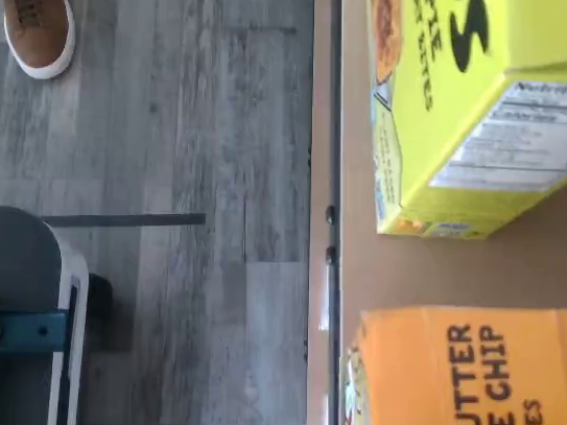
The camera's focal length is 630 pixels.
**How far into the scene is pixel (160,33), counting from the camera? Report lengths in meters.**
1.135 m.

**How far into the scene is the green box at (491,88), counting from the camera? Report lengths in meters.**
0.147 m.

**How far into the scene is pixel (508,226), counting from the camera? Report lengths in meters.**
0.280 m.

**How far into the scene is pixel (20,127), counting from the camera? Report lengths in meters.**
1.094 m.

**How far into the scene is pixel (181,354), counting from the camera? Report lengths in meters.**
0.971 m.

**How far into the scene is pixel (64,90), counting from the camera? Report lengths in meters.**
1.110 m.

